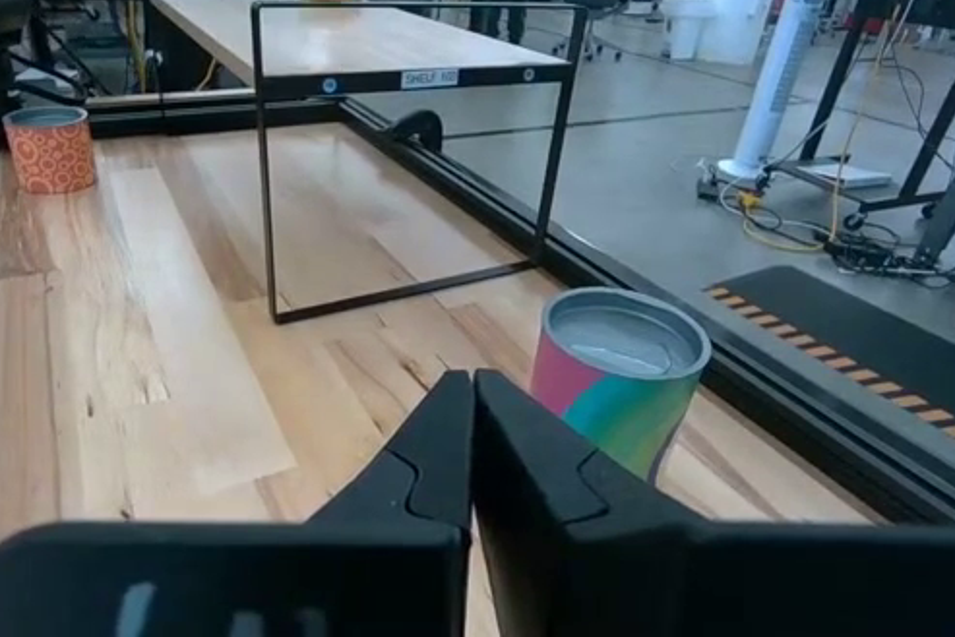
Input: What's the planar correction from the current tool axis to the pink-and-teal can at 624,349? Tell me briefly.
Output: Go 7.3 cm right and 5.4 cm down.
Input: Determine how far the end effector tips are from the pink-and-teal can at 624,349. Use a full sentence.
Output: The pink-and-teal can at 624,349 sits 15.9 cm from the gripper's fingertips.
